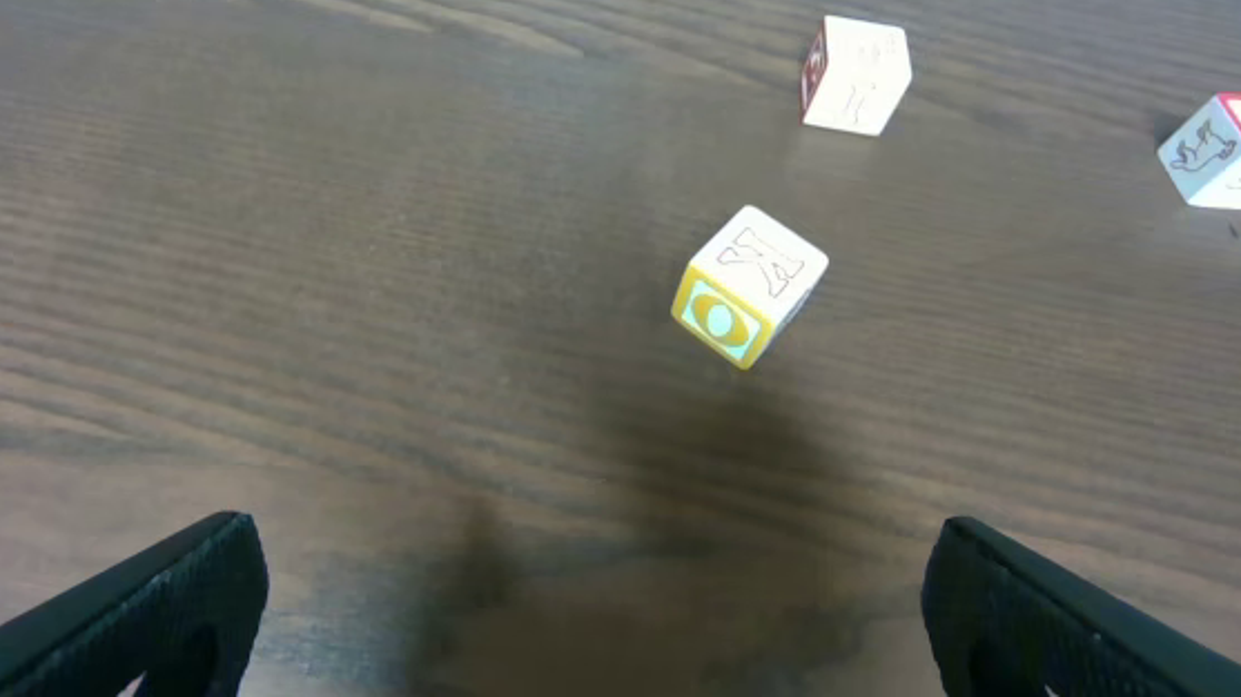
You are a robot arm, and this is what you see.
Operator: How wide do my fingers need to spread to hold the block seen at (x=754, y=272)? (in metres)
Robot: 0.031 meters.
